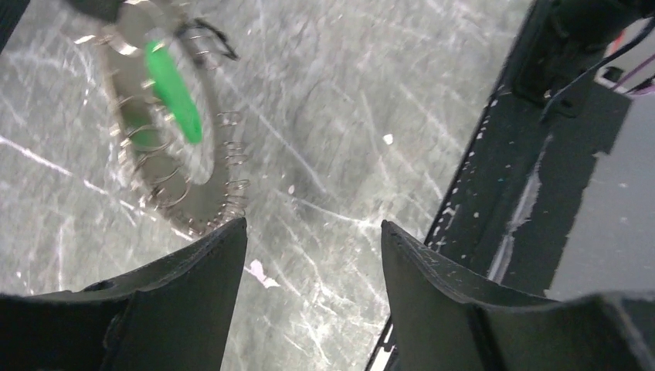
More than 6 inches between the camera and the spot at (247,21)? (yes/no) yes
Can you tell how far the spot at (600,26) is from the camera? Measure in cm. 31 centimeters
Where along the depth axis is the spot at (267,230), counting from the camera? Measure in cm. 31 centimeters
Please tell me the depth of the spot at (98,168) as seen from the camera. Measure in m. 0.32 meters
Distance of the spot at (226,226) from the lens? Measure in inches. 5 inches
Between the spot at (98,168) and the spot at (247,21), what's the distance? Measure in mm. 210 millimeters
